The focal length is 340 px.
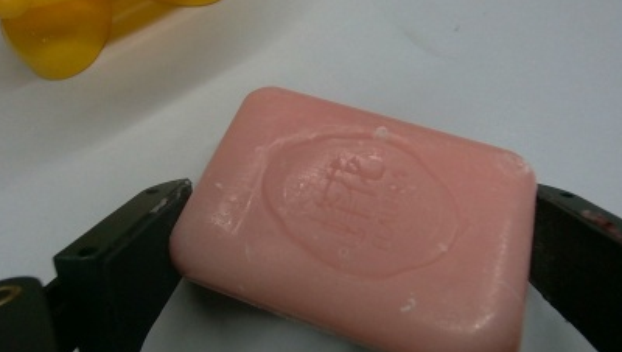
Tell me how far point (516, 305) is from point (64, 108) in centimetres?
14.9

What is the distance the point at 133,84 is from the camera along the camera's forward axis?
0.125 m

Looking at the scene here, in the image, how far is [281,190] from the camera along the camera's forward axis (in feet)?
0.248

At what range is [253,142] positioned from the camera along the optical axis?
81 millimetres

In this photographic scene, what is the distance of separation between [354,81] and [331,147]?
0.172 ft

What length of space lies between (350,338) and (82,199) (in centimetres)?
9.2

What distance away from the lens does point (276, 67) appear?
12.6cm

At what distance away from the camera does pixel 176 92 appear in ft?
0.404

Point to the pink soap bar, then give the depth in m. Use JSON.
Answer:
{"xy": [361, 222], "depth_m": 0.072}

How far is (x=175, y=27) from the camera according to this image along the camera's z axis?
0.136m

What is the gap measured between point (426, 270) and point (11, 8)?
13.1cm

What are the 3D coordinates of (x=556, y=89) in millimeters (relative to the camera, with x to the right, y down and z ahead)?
(88, -31, 118)

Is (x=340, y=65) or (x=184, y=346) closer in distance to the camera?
(x=184, y=346)

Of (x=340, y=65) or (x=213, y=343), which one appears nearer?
(x=213, y=343)

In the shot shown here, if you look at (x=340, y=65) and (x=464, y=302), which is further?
(x=340, y=65)

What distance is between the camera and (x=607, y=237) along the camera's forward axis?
61 millimetres

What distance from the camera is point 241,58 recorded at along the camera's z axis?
5.06 inches

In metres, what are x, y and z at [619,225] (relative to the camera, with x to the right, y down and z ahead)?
(0.059, 0.009, 0.063)
